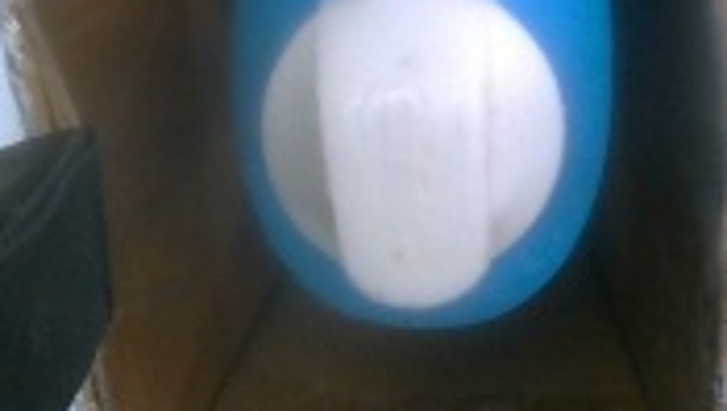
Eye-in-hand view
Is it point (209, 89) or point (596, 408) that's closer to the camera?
point (596, 408)
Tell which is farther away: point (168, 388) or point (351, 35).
point (168, 388)
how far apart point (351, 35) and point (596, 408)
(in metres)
0.102m
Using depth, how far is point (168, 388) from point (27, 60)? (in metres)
0.070m
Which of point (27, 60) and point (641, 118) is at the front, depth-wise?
point (27, 60)
